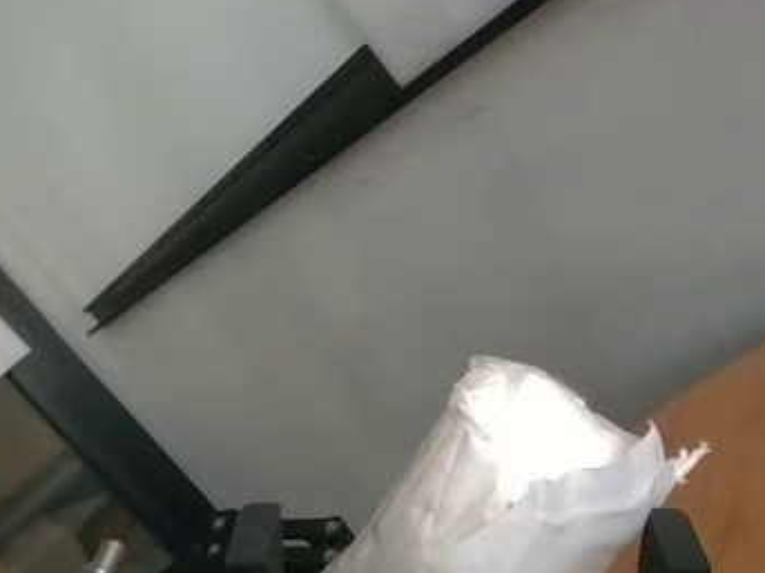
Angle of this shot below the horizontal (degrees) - 8°
